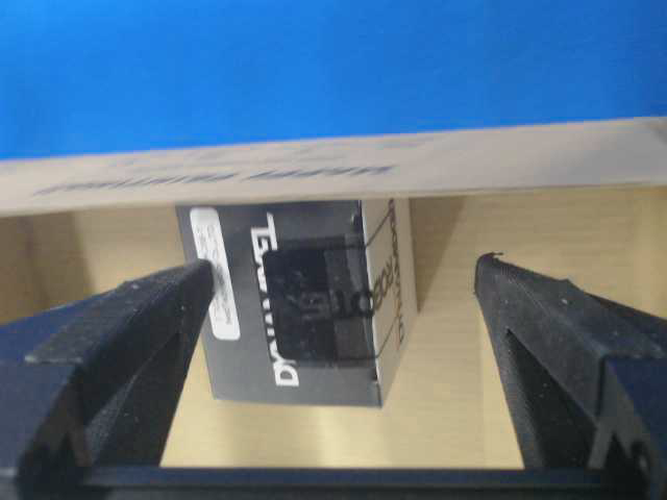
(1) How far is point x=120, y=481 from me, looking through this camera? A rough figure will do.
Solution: around 8 centimetres
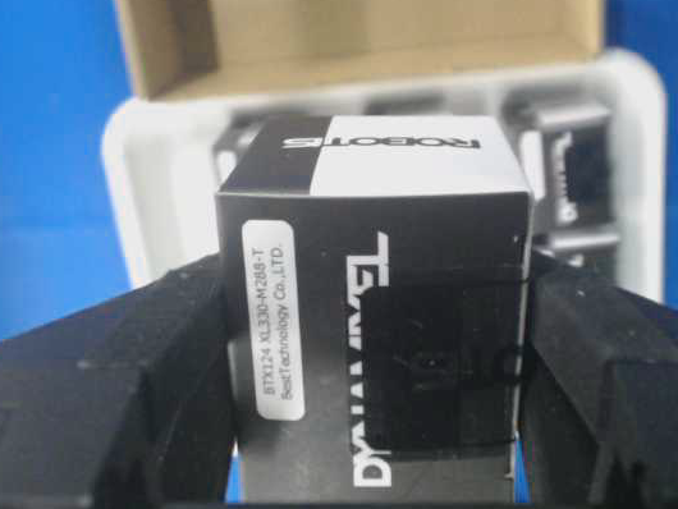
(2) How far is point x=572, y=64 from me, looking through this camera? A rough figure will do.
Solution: around 39 centimetres
